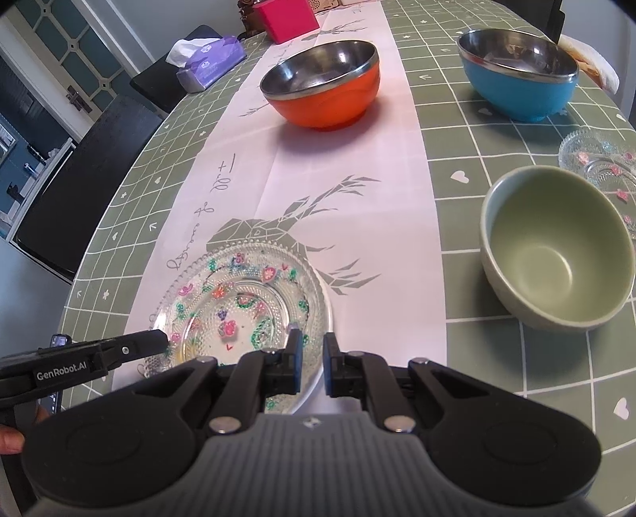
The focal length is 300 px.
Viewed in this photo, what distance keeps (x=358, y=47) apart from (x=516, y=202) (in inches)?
9.47

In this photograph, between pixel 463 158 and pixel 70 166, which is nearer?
pixel 463 158

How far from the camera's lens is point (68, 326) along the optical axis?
319mm

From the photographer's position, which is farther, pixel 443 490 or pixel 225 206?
pixel 225 206

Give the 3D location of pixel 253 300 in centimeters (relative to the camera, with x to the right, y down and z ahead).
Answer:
(-3.9, 2.1, 19.4)

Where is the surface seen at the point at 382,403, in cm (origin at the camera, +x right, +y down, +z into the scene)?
(1.6, 3.2, 6.5)

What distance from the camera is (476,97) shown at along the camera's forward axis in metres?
0.249

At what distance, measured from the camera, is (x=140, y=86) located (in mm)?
542

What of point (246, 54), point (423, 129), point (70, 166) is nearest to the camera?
point (423, 129)

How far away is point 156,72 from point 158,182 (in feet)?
1.470

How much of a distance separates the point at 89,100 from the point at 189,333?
6.489 ft

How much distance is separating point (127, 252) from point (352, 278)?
29.7cm

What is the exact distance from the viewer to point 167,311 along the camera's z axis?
21.1cm

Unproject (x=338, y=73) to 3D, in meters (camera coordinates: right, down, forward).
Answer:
(0.028, -0.217, 0.282)

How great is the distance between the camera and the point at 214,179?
330 mm

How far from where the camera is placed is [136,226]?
1.155ft

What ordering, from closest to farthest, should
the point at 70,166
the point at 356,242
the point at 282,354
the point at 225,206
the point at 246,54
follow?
1. the point at 282,354
2. the point at 356,242
3. the point at 225,206
4. the point at 70,166
5. the point at 246,54

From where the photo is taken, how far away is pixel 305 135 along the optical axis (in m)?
0.305

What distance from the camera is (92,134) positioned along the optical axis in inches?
17.55

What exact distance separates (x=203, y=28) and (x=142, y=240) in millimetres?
850

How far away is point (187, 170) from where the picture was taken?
37.1 centimetres

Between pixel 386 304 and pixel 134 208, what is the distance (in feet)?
1.280

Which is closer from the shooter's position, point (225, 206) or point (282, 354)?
point (282, 354)
